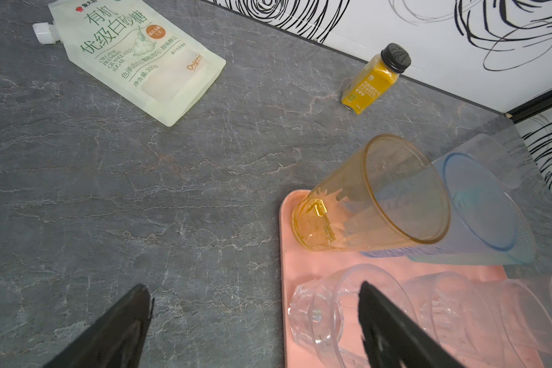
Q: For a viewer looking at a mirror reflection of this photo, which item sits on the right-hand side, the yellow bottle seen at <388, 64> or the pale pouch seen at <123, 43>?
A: The pale pouch.
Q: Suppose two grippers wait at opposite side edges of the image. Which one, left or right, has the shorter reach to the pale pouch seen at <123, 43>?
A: Left.
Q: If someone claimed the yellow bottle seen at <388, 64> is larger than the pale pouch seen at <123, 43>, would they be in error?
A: Yes.
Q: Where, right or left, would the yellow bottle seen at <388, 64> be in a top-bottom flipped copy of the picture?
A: Right.
